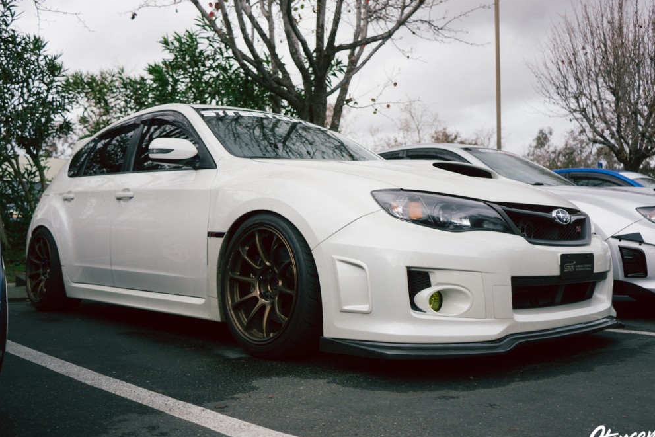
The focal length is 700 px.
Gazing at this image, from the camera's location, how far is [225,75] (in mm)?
10823

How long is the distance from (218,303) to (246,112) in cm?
149

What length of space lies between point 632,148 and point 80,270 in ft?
58.4

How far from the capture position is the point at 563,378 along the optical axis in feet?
10.7

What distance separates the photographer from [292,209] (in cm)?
355

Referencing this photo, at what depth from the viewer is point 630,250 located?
4814 millimetres

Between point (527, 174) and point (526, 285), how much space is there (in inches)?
118

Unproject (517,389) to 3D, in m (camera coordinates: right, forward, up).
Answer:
(0.85, 3.10, -0.76)

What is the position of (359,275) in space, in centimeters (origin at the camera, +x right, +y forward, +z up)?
(15, 327, -27)

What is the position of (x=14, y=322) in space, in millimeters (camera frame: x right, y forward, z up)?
(-2330, 5205, -777)

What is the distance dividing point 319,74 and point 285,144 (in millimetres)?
6329

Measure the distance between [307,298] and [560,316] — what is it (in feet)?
4.25

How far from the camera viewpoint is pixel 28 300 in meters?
6.64

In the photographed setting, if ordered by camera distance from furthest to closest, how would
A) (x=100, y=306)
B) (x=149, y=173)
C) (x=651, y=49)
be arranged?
(x=651, y=49) > (x=100, y=306) > (x=149, y=173)

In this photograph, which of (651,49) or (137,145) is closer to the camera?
(137,145)

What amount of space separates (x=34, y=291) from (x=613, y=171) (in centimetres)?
729

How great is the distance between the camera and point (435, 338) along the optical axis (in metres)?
3.17

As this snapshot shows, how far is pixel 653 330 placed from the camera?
459cm

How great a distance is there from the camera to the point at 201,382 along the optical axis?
337 cm

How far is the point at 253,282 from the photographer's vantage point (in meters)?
3.77

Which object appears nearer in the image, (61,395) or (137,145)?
(61,395)

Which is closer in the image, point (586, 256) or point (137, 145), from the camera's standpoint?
point (586, 256)

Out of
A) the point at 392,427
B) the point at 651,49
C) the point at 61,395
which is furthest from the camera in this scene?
the point at 651,49
